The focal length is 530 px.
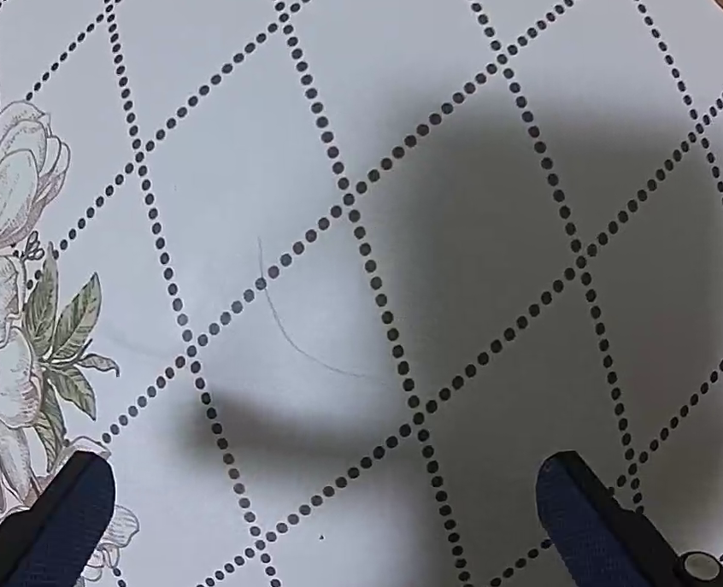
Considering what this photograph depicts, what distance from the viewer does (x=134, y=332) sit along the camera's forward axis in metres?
0.155

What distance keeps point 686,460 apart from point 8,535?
0.181 m

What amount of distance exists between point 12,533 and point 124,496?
93 mm

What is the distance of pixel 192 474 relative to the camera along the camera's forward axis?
153 mm

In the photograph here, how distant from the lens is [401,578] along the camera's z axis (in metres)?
0.147

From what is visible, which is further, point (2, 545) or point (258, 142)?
point (258, 142)

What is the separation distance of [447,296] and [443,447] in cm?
4.3

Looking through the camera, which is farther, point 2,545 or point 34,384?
point 34,384

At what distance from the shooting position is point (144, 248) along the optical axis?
0.155m

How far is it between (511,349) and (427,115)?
7.2cm

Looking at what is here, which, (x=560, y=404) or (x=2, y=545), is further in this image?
(x=560, y=404)

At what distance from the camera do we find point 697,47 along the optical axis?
14.0 centimetres

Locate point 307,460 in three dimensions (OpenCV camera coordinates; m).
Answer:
(-0.016, 0.050, 0.150)

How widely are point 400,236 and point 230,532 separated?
10.6 cm

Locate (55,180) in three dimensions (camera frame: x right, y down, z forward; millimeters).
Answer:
(-106, -40, 158)

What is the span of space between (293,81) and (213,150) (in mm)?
33

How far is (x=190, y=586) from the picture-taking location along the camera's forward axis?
153 mm

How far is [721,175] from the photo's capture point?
140 mm

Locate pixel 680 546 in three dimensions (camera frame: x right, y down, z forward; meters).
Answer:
(0.110, 0.084, 0.139)

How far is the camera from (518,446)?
0.145m

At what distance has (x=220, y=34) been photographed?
154mm
